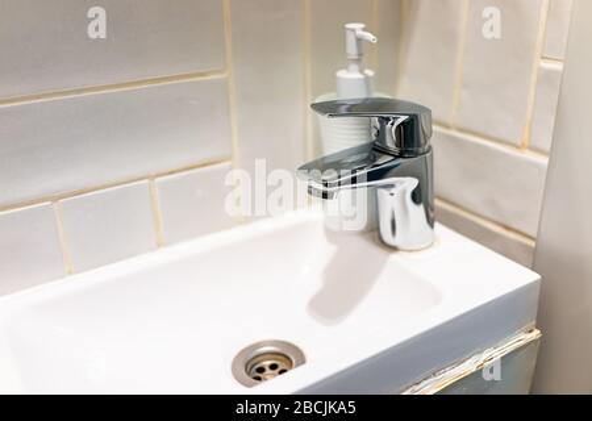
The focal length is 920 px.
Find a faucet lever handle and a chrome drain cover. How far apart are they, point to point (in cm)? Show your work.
Faucet lever handle: at (387, 123), depth ~ 76.8 cm
Chrome drain cover: at (266, 361), depth ~ 80.7 cm
Difference in the image plane ~ 22.9 cm
Depth difference = 80.7 - 76.8 = 3.9 cm
Straight-line distance = sqrt(difference in the image plane**2 + depth difference**2) = sqrt(22.9**2 + 3.9**2) = 23.2 cm
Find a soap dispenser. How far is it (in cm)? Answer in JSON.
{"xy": [346, 91], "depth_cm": 81.9}
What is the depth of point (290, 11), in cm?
82.0
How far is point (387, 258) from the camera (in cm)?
83.5
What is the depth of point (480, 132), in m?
0.844
